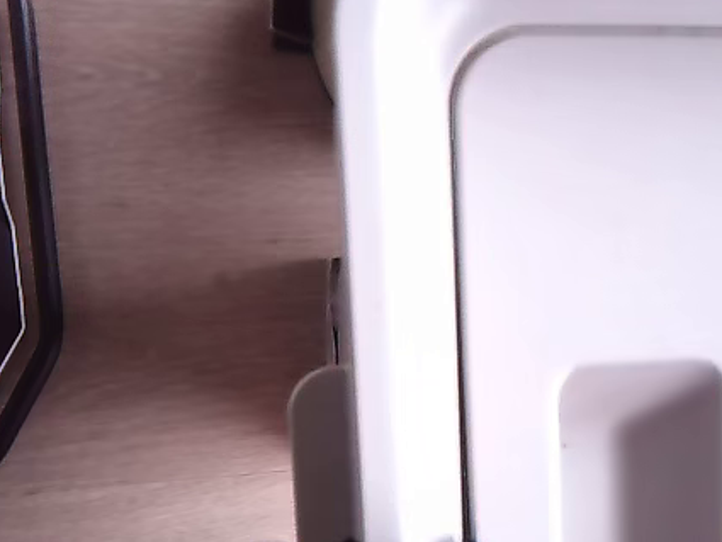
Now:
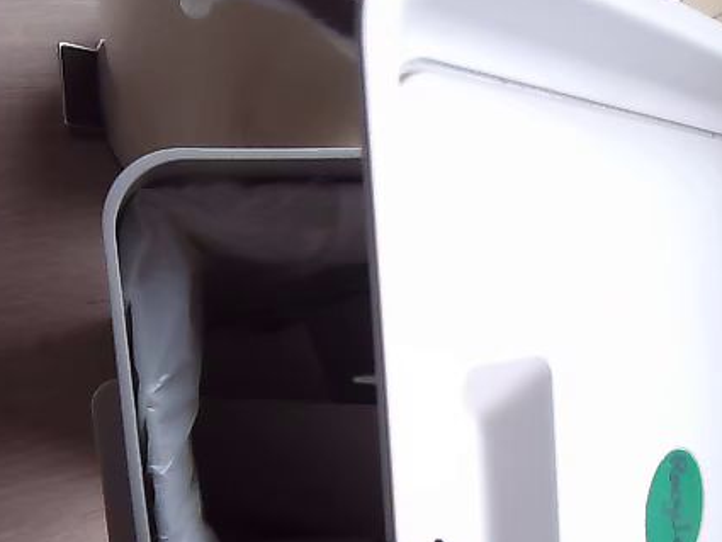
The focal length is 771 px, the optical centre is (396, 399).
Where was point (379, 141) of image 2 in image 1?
moved
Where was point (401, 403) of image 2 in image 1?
moved
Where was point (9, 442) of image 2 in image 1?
[170, 385]
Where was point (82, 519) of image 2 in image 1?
[236, 480]
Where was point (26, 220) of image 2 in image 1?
[215, 140]
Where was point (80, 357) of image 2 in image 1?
[254, 301]
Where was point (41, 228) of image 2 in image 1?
[230, 151]
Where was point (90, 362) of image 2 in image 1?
[264, 308]
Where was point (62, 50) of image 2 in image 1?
out of view
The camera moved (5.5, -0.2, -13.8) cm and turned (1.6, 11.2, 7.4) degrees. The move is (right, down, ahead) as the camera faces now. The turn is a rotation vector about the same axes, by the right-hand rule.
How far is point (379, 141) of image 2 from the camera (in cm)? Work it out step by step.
In image 1: it moved, so can't triangulate
Estimated depth ≈ 11.0 cm
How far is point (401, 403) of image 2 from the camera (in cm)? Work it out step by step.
In image 1: it moved, so can't triangulate
Estimated depth ≈ 11.3 cm
